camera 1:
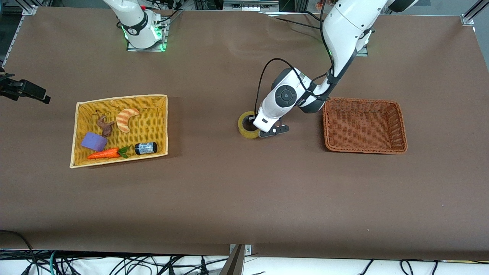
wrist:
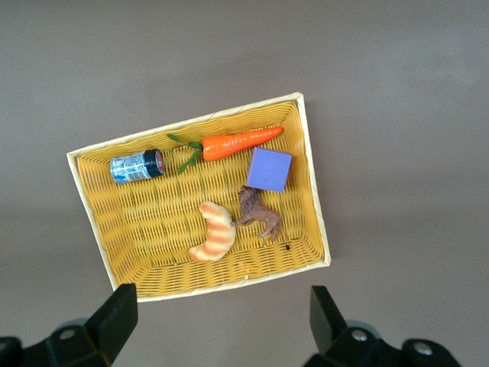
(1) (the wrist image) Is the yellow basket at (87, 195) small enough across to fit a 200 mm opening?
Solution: No
